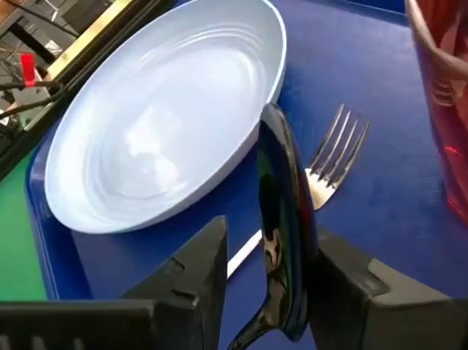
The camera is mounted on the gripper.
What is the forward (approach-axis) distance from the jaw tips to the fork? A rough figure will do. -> 9 cm.
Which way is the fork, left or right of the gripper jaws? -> Right.
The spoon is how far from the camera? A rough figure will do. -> 8 cm.
